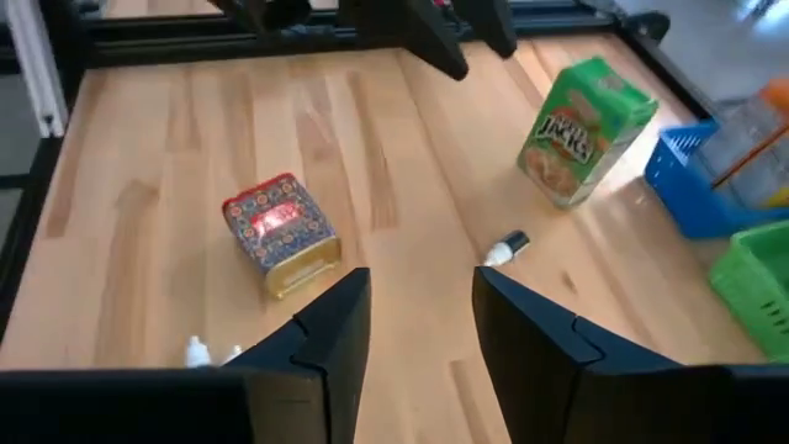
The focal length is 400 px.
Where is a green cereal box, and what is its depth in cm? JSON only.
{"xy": [598, 110], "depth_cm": 32.5}
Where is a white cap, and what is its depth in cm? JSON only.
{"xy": [199, 357], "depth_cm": 28.2}
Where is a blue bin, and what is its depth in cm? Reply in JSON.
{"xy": [708, 216], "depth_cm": 36.1}
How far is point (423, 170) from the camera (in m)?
0.42
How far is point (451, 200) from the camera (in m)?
0.40
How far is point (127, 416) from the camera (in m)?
0.04
